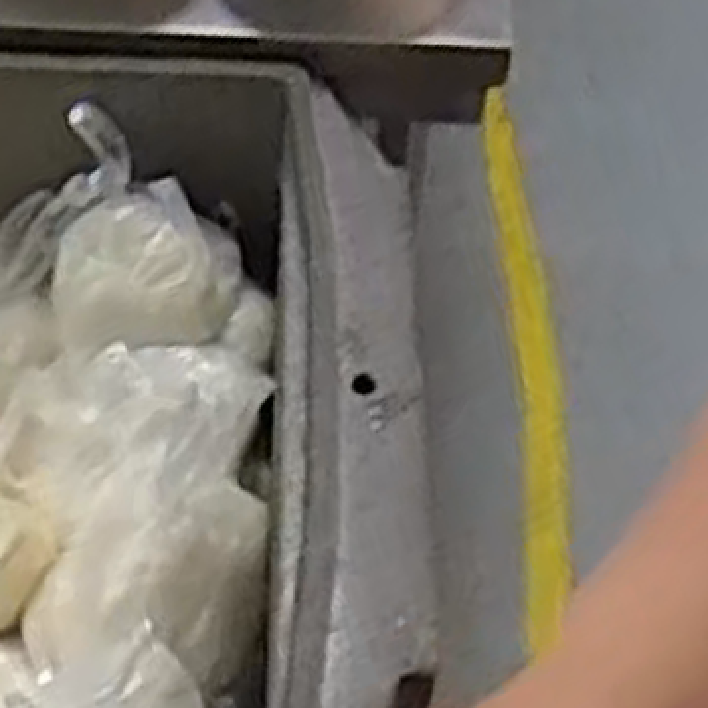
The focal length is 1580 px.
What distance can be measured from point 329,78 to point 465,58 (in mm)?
88

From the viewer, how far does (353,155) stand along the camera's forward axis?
99.2 centimetres

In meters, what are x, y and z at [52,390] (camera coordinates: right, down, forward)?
(-0.197, 0.024, 1.020)

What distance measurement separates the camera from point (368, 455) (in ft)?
2.672

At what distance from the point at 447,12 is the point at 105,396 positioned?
33.8cm

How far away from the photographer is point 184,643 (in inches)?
34.37

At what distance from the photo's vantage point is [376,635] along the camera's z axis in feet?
2.417

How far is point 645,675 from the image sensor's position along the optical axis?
43.4 cm

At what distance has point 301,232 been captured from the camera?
3.030 feet

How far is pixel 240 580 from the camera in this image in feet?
2.890

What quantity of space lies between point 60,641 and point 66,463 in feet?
0.494

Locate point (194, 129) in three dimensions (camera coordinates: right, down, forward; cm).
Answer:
(-10.5, -14.8, 103.8)

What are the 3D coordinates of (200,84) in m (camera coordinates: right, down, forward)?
(-0.098, -0.173, 1.004)

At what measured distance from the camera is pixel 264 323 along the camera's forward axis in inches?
41.72

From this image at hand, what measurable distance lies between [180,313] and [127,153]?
0.112 meters

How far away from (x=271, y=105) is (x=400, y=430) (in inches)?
11.88

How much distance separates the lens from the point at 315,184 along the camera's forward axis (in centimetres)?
95.5

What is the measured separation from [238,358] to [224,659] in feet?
0.733
